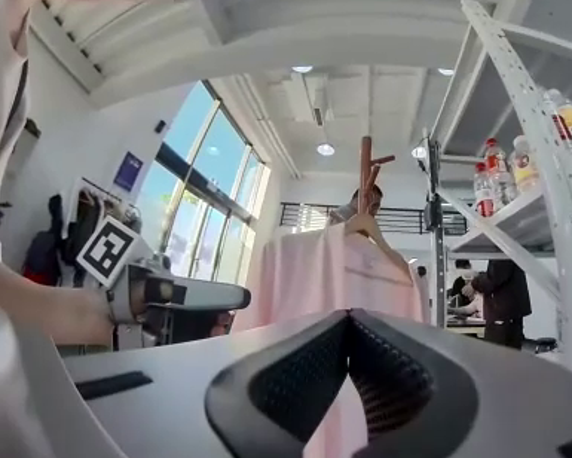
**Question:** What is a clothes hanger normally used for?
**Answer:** Hanging up clothes

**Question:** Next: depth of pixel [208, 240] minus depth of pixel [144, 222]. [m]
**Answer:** 1.25 metres

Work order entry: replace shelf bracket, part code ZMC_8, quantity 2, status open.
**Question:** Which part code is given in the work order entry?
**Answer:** ZMC_8

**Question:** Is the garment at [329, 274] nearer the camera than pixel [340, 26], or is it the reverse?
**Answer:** the garment at [329, 274]

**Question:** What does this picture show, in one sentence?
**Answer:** A bright indoor room seen from behind a dark gripper, with a pale pink garment hanging on a wooden stand, tall windows on the left, bottles on a metal shelf on the right, and people in the background.

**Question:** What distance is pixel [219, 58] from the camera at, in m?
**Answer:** 1.41 metres

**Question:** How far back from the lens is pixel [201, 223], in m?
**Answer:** 4.36 metres

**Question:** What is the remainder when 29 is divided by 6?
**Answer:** 5

